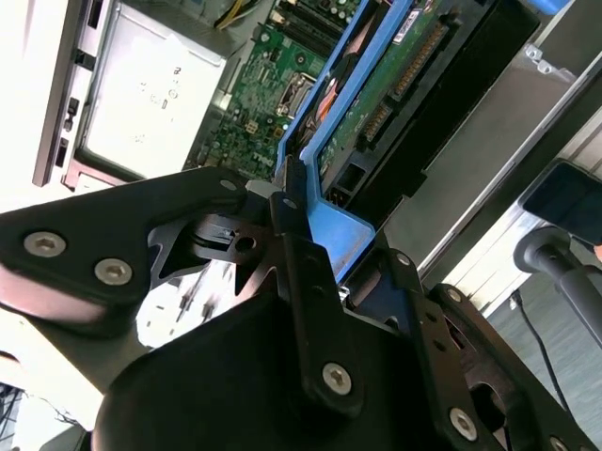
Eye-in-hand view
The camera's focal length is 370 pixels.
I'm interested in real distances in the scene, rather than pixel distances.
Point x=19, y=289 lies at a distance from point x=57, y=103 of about 26 centimeters.
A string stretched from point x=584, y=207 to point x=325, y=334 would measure 58 centimeters.
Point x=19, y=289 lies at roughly 6 centimeters from the camera.
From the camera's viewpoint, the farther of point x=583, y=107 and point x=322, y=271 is point x=583, y=107.
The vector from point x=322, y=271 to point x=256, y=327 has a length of 2 centimeters.
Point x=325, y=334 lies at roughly 7 centimeters from the camera.
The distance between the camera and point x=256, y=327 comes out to 8 centimeters.
